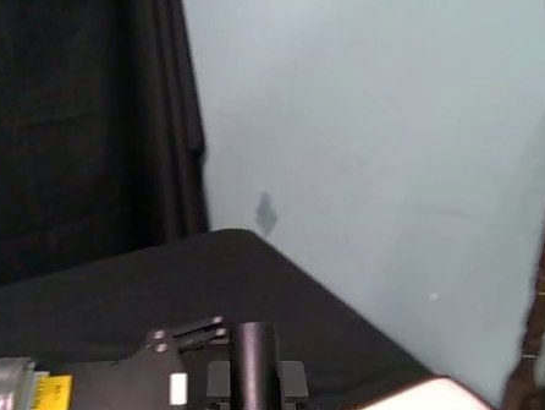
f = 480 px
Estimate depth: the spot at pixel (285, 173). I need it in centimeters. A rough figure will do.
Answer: 68
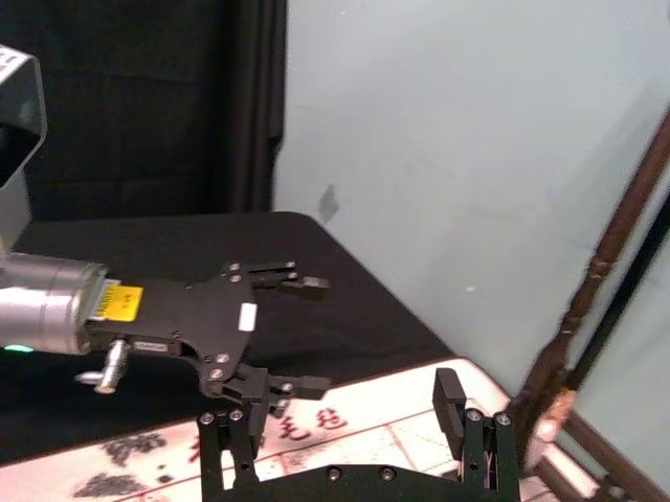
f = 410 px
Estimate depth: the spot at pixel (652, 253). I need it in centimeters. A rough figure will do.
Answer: 20
